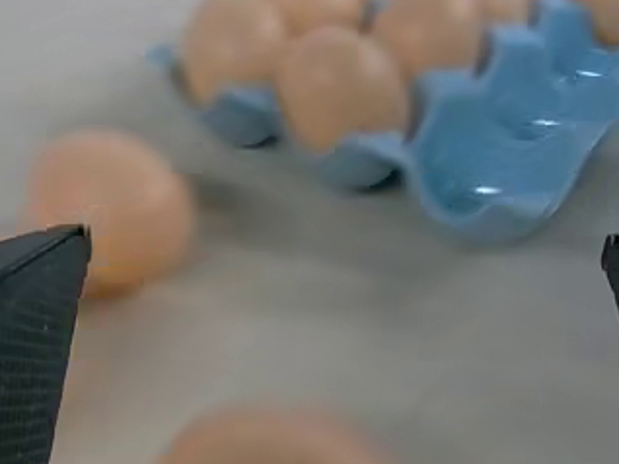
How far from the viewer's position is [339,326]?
195 mm

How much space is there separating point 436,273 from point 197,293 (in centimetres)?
6.7

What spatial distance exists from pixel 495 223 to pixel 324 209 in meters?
0.05

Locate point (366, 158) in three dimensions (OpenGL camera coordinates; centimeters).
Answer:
(1.7, 2.2, -22.8)

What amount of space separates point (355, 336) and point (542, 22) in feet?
0.53

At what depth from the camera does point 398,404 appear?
172mm

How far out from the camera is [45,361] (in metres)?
0.09

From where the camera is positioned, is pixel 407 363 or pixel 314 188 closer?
pixel 407 363

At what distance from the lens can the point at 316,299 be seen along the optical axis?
20.4cm

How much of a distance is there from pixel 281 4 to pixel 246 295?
11.2 cm

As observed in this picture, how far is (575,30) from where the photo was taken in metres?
0.30

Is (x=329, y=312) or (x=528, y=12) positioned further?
(x=528, y=12)

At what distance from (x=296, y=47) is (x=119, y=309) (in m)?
0.10

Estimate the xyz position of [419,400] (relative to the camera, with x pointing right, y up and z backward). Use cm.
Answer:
(2.4, -3.8, -17.4)

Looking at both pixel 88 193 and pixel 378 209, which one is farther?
pixel 378 209

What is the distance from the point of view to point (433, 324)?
7.80 inches

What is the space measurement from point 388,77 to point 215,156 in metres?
0.07

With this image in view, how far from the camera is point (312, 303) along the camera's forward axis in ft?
0.66

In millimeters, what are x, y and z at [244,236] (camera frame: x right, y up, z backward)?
(-19, -1, -226)

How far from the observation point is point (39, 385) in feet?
0.28

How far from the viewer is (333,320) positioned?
0.20 metres
